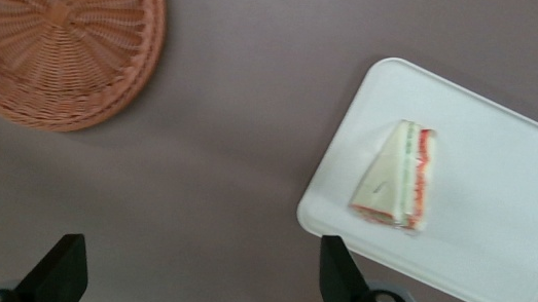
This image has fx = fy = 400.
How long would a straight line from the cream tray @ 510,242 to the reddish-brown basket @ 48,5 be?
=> 70.0 centimeters
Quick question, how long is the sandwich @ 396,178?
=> 14.6 centimeters
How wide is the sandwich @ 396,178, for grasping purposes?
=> 8.1 centimeters
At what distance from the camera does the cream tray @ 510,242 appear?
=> 54.6 centimeters
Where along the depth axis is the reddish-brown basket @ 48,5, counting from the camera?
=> 51.7 centimeters
